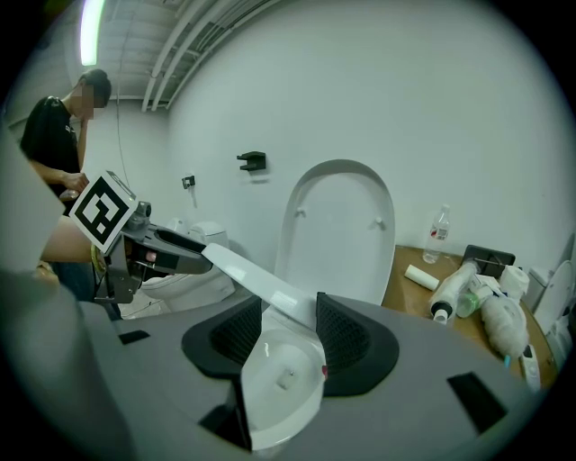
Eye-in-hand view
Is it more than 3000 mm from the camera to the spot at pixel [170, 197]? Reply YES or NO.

NO.

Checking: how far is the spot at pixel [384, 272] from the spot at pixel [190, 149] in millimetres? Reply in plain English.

Between the spot at pixel [384, 272] and the spot at pixel [190, 149], the distance is 1977 mm.

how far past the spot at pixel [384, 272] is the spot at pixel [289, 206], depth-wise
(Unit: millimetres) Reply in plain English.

The difference in camera distance, the spot at pixel [289, 206] minus the spot at pixel [384, 272], is 168 mm.

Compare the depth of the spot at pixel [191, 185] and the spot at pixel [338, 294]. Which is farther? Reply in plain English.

Of the spot at pixel [191, 185] and the spot at pixel [338, 294], the one sitting further away is the spot at pixel [191, 185].

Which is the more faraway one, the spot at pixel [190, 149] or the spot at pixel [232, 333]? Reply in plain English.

Out of the spot at pixel [190, 149] and the spot at pixel [232, 333], the one further from the camera is the spot at pixel [190, 149].

